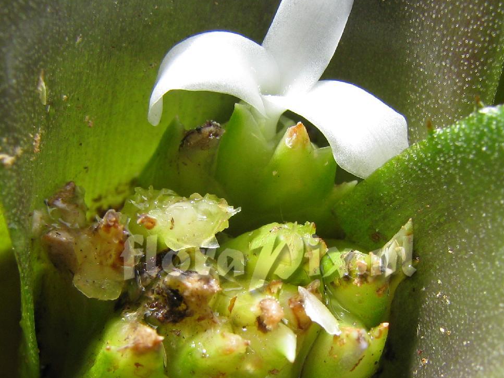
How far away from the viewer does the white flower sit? Depth: 9.1 cm.
